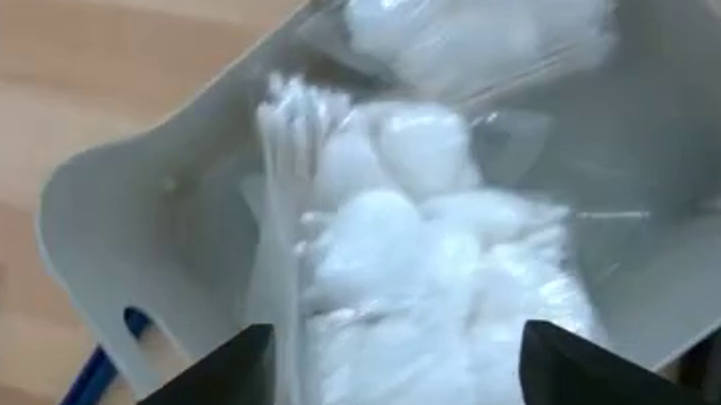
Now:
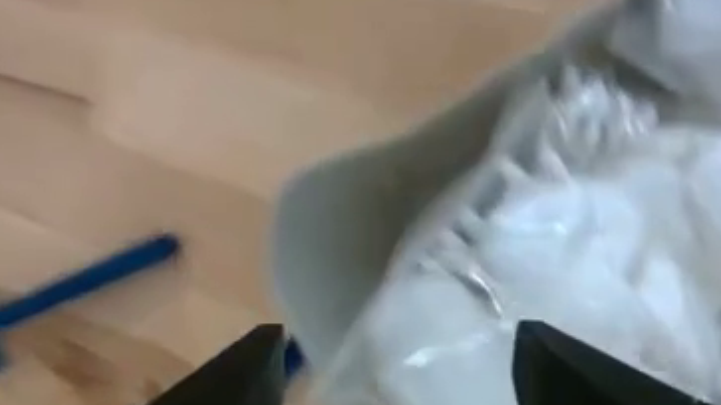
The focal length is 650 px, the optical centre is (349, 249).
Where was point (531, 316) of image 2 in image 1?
[271, 263]
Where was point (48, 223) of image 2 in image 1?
out of view
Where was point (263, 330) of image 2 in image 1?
on the gripper
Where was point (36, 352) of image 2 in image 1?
out of view
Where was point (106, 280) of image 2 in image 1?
out of view
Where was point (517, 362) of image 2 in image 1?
on the gripper
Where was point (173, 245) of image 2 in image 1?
out of view
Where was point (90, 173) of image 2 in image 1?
out of view
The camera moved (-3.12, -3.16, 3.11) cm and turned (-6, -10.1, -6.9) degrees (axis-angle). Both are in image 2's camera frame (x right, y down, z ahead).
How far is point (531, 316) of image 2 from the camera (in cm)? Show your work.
Same point in image 1: (271, 263)
Lens distortion: small
Corrected for the turn = (271, 263) rotated by (6, 10.1, 6.9) degrees = (389, 192)
Parallax in x = 389 - 531 = -142 px
Pixels from centre = 389 - 349 = 40 px
Depth = (focal length × move right - pixels from centre × move ahead) / parallax = (650 × (-3.12) - 40 × 3.11) / (-142) = (-2028 - 124.4) / (-142) = -2152.4 / (-142) = 15.2 cm
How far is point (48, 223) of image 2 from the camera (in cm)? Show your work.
Same point in image 1: out of view, so can't triangulate
Estimated depth ≈ 27.2 cm
